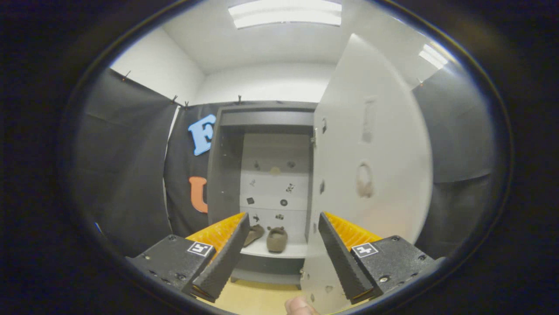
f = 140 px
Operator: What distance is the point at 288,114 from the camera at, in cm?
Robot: Along the camera's viewing axis, the point at 288,114 is 46.8 cm out.
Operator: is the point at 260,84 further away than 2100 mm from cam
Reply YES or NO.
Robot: NO
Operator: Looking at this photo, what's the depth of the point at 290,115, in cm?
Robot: The distance between the lens and the point at 290,115 is 46.7 cm.
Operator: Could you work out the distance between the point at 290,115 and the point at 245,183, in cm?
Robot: A straight line from the point at 290,115 to the point at 245,183 would be 45.8 cm long.
